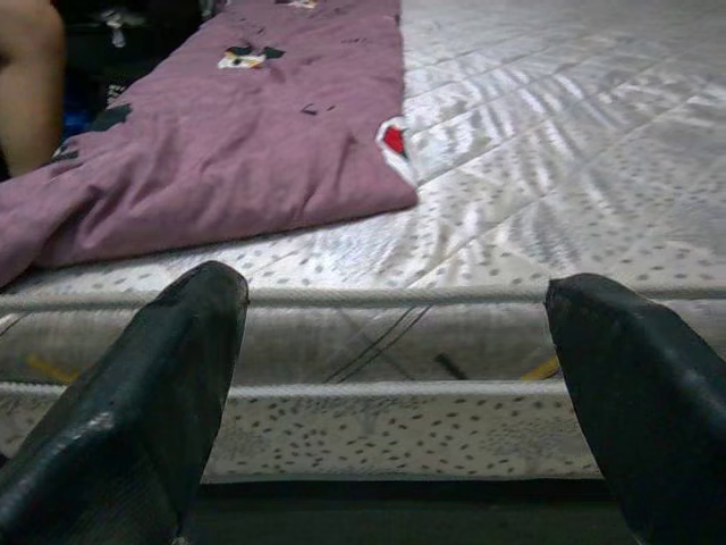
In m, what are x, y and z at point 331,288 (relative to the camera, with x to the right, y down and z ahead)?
(-0.024, 0.016, 0.340)

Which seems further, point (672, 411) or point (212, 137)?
point (212, 137)

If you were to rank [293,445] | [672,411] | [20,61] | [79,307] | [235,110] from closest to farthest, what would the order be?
1. [672,411]
2. [79,307]
3. [293,445]
4. [235,110]
5. [20,61]

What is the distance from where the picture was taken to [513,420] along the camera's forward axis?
0.367 meters

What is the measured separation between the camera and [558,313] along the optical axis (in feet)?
0.322

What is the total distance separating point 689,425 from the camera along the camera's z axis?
0.060 metres

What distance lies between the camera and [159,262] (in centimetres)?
36.7

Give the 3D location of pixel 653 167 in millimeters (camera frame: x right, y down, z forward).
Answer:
(308, -106, 493)

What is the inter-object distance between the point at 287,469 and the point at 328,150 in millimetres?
290

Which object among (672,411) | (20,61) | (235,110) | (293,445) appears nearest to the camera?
(672,411)

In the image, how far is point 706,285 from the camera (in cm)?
33.9

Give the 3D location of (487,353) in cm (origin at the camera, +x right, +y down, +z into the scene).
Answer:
(8.9, 6.3, 33.7)

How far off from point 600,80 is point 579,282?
0.782m

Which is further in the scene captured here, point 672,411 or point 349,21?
point 349,21

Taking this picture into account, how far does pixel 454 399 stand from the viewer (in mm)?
353

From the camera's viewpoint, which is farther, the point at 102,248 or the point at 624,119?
the point at 624,119

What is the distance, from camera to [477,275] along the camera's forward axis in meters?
0.354

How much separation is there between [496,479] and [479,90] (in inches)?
21.32

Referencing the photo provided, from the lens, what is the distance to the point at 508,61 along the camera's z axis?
32.59 inches

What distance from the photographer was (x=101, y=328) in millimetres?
330

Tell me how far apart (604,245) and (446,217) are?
0.433ft

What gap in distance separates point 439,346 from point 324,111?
342mm

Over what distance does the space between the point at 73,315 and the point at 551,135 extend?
21.01 inches
